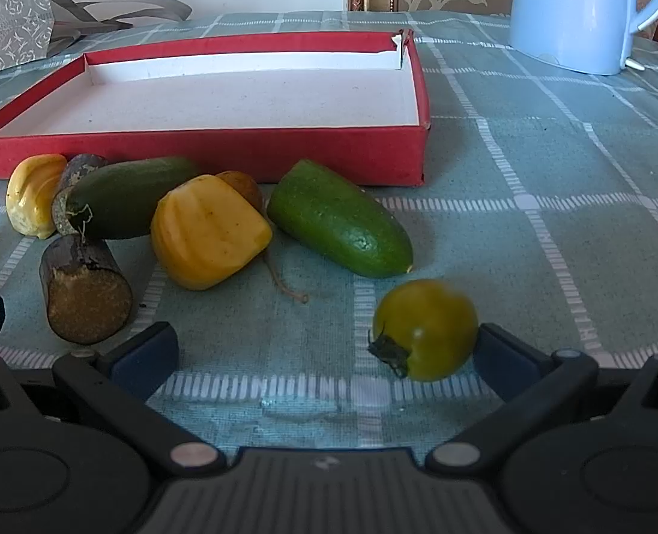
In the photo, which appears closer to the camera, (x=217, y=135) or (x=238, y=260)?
(x=238, y=260)

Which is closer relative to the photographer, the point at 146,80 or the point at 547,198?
the point at 547,198

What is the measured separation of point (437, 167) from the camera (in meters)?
0.251

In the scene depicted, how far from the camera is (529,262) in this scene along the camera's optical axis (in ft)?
0.625

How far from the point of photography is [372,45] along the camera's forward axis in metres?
0.348

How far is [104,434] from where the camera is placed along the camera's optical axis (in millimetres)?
59

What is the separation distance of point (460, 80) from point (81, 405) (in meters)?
0.381

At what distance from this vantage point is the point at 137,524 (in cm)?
4.4

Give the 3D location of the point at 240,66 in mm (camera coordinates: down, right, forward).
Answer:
(-176, -79, 364)

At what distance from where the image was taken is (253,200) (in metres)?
0.202

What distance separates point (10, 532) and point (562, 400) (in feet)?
0.290

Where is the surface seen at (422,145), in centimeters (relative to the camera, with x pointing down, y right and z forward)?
(-5.9, 4.6, 21.1)

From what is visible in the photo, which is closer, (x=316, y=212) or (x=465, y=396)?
(x=465, y=396)

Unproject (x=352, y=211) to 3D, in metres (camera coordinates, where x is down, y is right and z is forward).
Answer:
(-0.022, 0.009, 0.176)

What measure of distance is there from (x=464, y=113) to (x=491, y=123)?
0.90 inches

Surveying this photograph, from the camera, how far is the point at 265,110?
303mm

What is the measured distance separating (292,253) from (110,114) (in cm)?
22.8

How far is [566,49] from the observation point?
1.297 ft

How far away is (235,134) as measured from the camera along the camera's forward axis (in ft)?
0.688

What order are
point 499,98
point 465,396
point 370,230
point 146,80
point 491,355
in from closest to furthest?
point 491,355
point 465,396
point 370,230
point 499,98
point 146,80

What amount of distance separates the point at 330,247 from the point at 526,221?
0.106 meters

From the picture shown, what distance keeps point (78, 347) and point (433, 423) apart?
0.136 metres

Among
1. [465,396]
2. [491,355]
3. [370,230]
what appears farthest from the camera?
[370,230]
